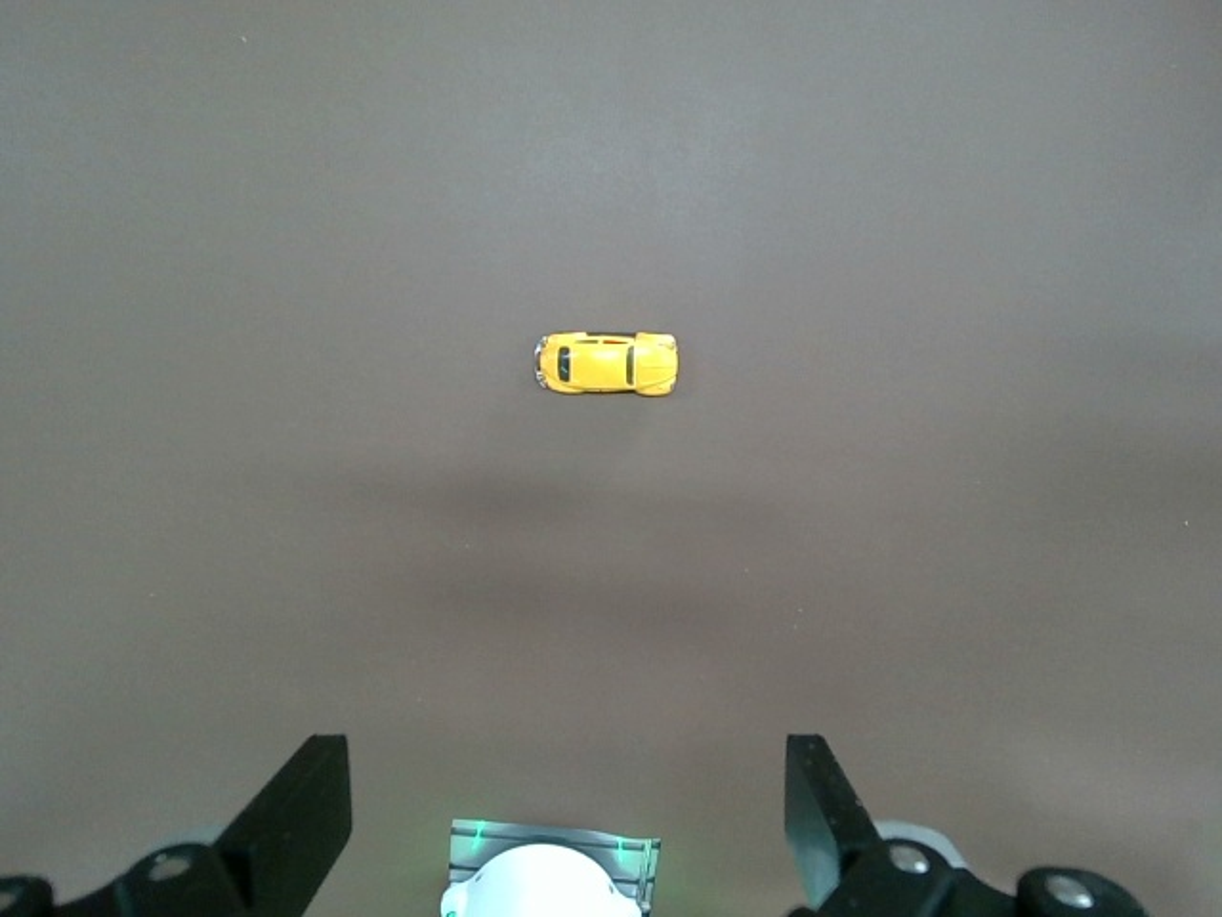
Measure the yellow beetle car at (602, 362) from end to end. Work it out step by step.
True size ≈ 10.8 cm
Edge pixels: (535, 361), (676, 365)
Apparent size = √((676 - 535)² + (365 - 361)²) = 141 px
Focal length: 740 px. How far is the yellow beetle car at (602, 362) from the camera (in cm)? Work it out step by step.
Distance = focal length × true size / apparent size = 740 × 10.8 / 141 = 56.7 cm
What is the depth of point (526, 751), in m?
0.664
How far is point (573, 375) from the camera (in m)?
0.558
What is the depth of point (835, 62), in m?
0.538
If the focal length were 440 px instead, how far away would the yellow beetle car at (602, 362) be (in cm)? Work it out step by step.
Distance = focal length × true size / apparent size = 440 × 10.8 / 141 = 33.7 cm
